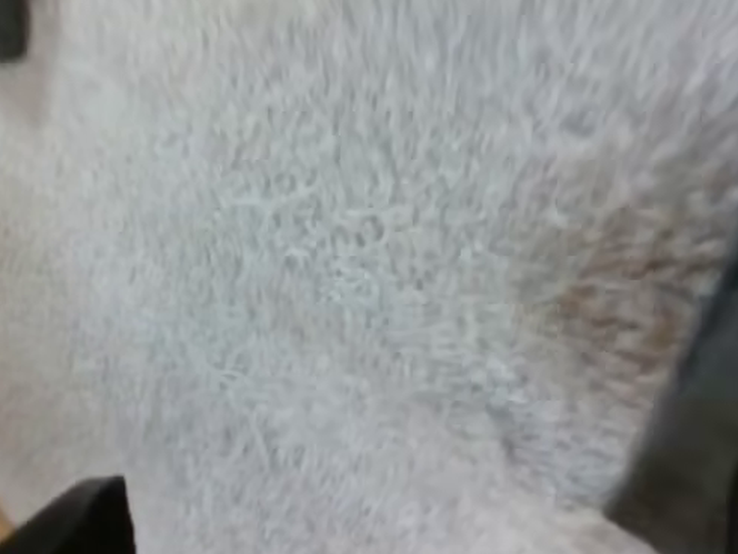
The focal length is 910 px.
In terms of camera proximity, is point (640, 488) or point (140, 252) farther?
point (140, 252)

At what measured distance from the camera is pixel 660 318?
0.181 meters

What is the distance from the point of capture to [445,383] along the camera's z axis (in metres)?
0.219

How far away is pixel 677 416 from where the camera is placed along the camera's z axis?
0.181 m

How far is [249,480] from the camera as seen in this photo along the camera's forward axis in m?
0.271

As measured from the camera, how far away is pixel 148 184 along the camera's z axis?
0.905 feet

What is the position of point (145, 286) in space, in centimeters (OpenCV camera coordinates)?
(-7.0, 0.3, 28.7)

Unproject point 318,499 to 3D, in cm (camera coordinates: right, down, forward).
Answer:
(-1.4, 6.2, 25.5)

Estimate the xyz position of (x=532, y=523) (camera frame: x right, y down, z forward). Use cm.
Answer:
(3.8, 5.7, 21.1)

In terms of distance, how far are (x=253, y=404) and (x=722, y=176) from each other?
14.8 cm

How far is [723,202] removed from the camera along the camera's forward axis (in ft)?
0.550

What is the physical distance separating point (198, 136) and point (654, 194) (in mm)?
133

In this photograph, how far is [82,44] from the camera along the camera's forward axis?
0.282m

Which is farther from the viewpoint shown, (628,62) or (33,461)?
(33,461)

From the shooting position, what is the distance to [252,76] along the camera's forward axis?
0.781 feet

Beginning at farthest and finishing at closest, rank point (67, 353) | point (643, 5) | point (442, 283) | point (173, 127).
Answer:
1. point (67, 353)
2. point (173, 127)
3. point (442, 283)
4. point (643, 5)

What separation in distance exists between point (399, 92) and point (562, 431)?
84 mm

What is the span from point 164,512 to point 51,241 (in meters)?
0.100

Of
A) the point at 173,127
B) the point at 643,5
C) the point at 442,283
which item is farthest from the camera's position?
the point at 173,127

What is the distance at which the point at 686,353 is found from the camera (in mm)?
178

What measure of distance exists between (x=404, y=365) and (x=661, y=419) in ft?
0.215

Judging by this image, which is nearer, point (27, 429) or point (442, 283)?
point (442, 283)
